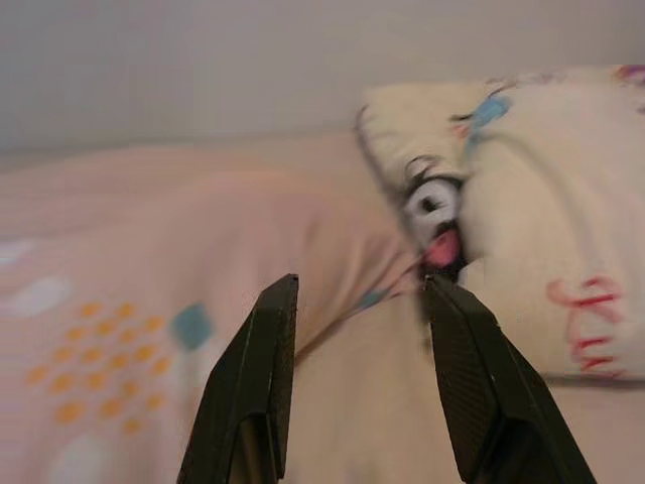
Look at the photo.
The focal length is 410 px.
Of pixel (621, 27) and pixel (611, 332), which one is farther from the camera? pixel (621, 27)
From this vantage point, how far off is pixel (524, 391)? 71mm
How far back from the lens is pixel (459, 67)? 798mm
